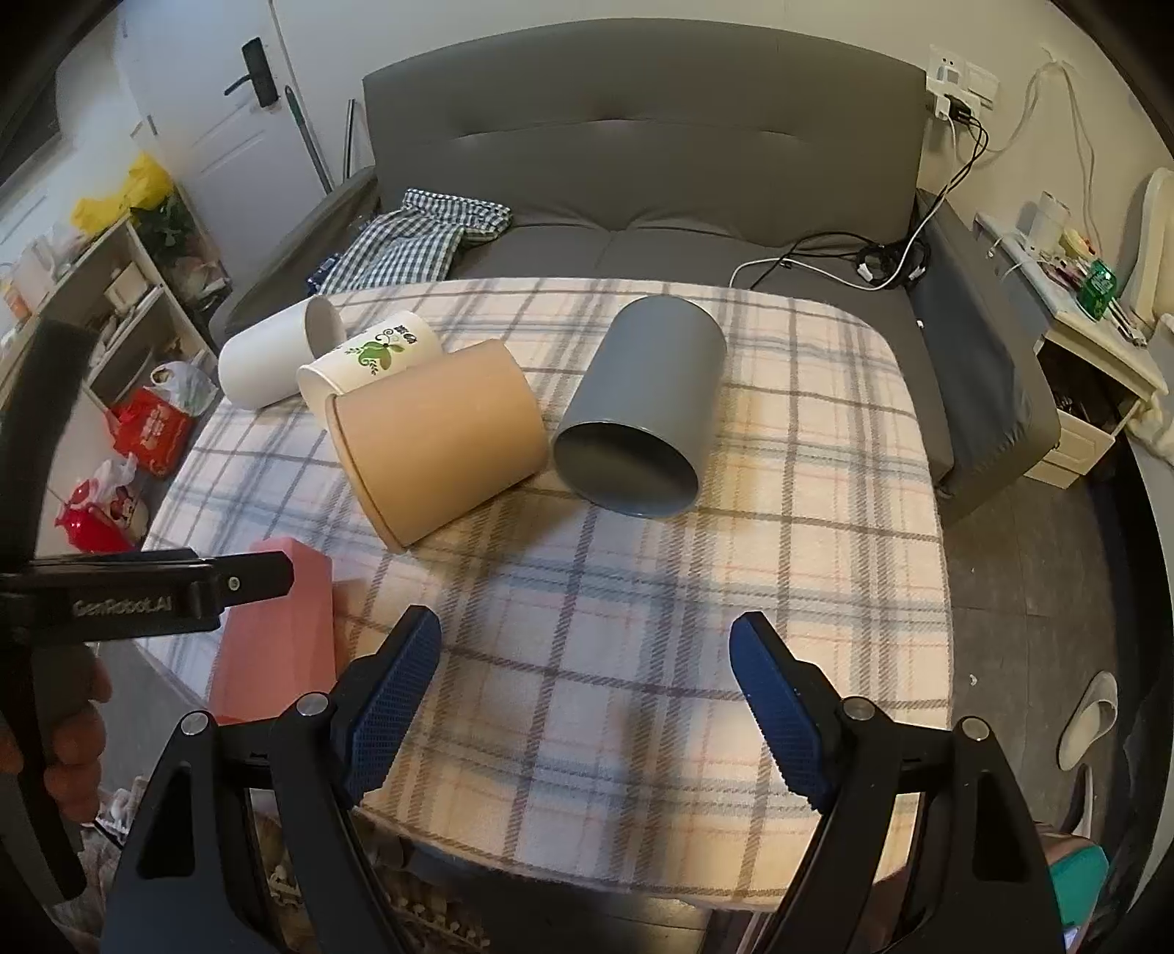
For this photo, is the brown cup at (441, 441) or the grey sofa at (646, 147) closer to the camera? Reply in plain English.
In the comparison between the brown cup at (441, 441) and the grey sofa at (646, 147), the closer to the camera is the brown cup.

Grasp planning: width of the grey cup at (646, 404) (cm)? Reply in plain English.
Side to side, the width of the grey cup at (646, 404) is about 6.4 cm.

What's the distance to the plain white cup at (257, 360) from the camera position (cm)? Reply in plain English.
The plain white cup at (257, 360) is at a depth of 26.7 cm.

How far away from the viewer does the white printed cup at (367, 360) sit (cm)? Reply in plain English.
The camera sees the white printed cup at (367, 360) at a depth of 23.5 cm.

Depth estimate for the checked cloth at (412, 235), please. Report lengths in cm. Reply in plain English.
Seen from the camera, the checked cloth at (412, 235) lies at a depth of 74.9 cm.

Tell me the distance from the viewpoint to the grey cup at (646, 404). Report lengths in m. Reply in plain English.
Relative to the camera, the grey cup at (646, 404) sits at a depth of 0.179 m.

